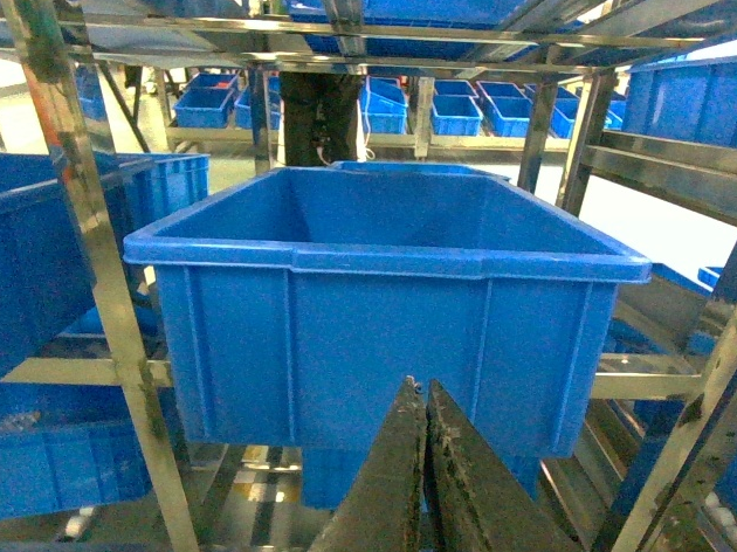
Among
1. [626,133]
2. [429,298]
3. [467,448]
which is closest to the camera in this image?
[467,448]

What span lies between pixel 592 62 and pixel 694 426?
24.03 inches

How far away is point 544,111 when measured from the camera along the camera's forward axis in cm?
105.7

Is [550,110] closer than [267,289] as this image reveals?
No

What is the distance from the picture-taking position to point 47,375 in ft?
1.665

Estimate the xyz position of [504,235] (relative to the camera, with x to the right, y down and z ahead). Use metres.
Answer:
(0.181, -0.053, 0.624)

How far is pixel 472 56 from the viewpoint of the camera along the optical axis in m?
0.789

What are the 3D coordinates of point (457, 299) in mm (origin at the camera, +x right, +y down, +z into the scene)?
(59, 16, 308)

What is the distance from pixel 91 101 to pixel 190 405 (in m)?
0.269

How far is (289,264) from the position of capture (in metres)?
0.297

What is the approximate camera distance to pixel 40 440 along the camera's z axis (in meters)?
0.741

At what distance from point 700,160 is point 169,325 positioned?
831 mm

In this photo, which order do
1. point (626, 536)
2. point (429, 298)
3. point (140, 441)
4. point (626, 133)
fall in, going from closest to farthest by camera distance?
point (429, 298) → point (140, 441) → point (626, 536) → point (626, 133)

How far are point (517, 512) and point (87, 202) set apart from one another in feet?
1.498

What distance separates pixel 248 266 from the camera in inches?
11.73

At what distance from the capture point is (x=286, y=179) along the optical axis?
73.1 centimetres

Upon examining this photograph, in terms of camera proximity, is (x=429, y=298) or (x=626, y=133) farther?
(x=626, y=133)

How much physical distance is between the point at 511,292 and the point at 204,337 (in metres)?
0.212

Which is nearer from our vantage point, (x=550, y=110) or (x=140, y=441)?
(x=140, y=441)

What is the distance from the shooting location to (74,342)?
1.725 feet

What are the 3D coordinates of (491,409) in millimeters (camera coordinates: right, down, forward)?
(91, 99, 343)

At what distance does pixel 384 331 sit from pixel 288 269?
0.254ft

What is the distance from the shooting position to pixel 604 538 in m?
0.706
